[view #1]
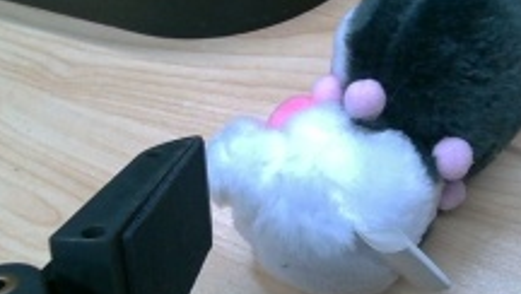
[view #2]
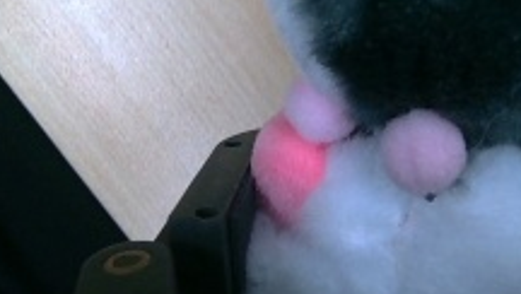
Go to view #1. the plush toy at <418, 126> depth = 12cm
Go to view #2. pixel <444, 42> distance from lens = 7cm
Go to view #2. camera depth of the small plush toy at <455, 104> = 7cm
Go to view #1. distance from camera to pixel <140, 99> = 22cm
